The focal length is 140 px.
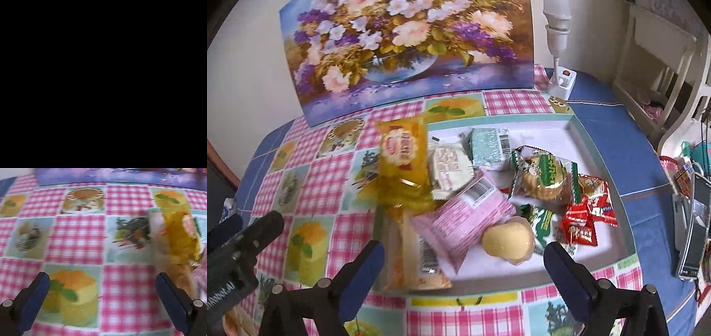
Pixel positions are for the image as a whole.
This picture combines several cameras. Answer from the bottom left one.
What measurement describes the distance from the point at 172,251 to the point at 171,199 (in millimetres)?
215

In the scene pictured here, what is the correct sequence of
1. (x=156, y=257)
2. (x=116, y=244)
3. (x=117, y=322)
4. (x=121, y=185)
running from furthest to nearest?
(x=121, y=185) > (x=116, y=244) > (x=156, y=257) > (x=117, y=322)

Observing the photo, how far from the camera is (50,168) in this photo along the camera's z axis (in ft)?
1.220

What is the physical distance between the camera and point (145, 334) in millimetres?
206

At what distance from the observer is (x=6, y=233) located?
0.326 meters

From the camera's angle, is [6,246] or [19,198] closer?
[6,246]

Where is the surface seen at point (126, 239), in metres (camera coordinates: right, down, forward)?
(0.049, -0.026, 0.298)

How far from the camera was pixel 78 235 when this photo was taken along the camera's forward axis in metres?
0.311

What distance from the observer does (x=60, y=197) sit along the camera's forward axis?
14.88 inches

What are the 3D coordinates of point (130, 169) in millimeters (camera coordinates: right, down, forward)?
(82, -240, 360)

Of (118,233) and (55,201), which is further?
(55,201)

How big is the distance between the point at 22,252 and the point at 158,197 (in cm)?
38.4

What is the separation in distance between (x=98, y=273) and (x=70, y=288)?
59 millimetres

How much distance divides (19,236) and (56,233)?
0.106 m

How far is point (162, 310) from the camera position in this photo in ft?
0.733

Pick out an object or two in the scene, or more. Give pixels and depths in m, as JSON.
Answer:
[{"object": "yellow packet", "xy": [181, 236], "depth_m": 0.196}, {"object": "checked tablecloth", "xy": [76, 238], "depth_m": 0.307}]

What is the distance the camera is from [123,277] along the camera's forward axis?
0.851 feet

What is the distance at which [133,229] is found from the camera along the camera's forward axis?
0.310 meters
